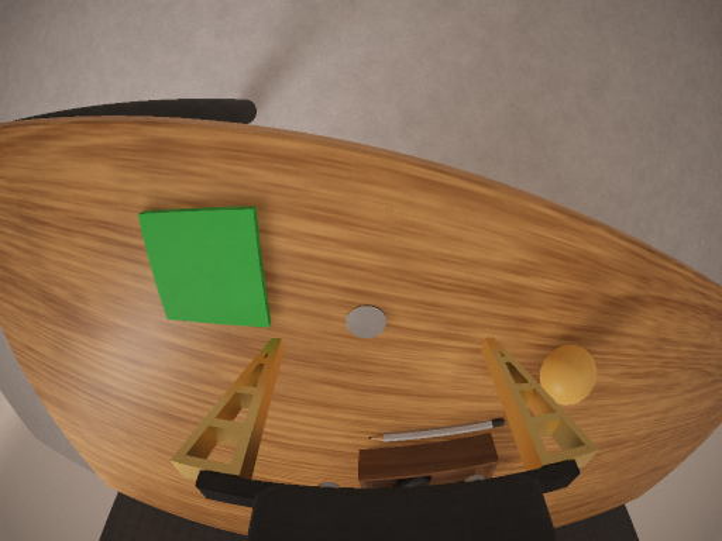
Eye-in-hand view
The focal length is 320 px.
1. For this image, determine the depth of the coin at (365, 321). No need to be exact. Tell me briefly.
18 centimeters.
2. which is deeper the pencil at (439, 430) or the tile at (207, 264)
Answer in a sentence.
The pencil is deeper.
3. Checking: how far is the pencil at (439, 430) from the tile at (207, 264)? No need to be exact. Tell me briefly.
About 21 centimeters, straight-line.
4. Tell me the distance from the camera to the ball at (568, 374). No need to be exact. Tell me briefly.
Estimated at 17 centimeters.
